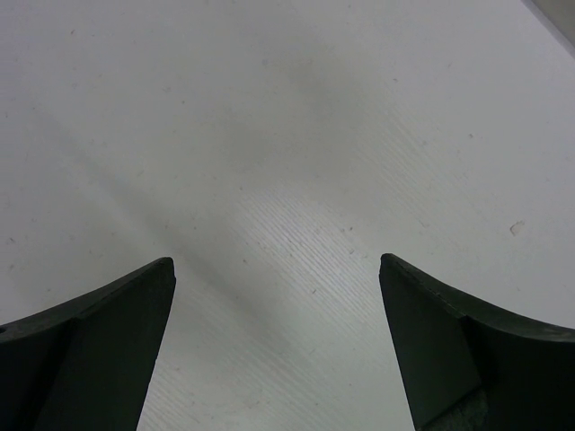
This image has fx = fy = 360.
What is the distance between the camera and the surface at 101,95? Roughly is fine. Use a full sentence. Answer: The surface at 101,95 appears at a camera distance of 0.27 meters.
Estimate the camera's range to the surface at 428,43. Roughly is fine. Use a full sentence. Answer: Relative to the camera, the surface at 428,43 sits at a depth of 0.32 meters.
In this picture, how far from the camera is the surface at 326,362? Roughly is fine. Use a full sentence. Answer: By my estimate, the surface at 326,362 is 0.28 meters from the camera.
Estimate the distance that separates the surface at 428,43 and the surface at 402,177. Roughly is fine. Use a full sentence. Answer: Taking depth into account, the surface at 428,43 and the surface at 402,177 are 0.13 meters apart.
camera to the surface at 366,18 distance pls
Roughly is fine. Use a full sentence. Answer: The surface at 366,18 sits 0.31 meters from the camera.
